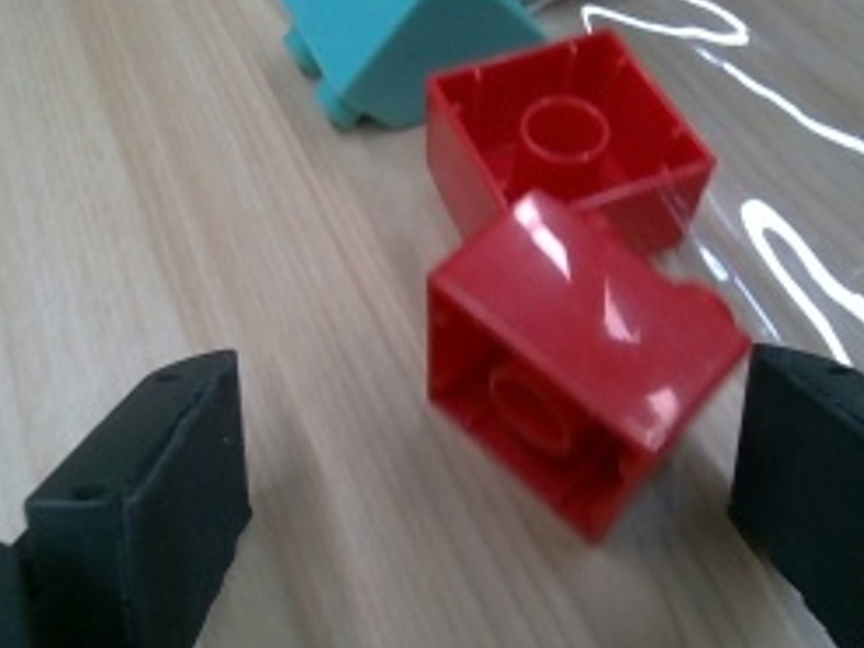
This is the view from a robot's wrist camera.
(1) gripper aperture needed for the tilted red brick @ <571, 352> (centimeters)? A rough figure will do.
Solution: 3 centimeters
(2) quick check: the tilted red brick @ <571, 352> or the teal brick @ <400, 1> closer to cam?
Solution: The tilted red brick
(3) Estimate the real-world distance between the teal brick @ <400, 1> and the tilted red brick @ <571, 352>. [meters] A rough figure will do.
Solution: 0.07 meters
